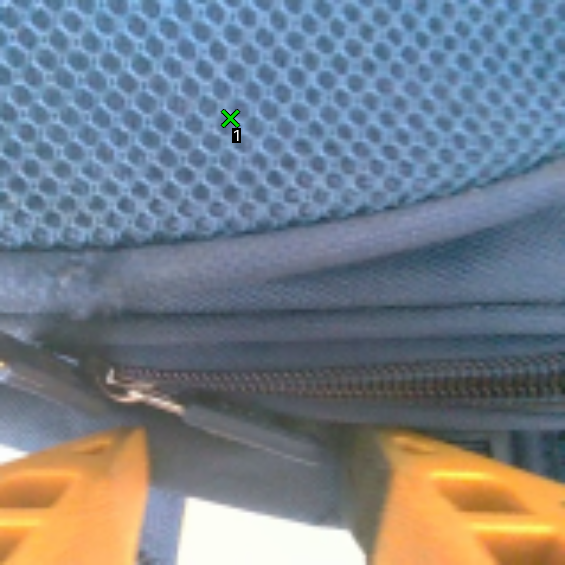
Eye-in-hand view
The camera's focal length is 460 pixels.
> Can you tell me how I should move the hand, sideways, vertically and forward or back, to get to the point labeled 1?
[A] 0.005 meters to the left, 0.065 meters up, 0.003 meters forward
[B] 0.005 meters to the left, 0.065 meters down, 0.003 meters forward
[A]
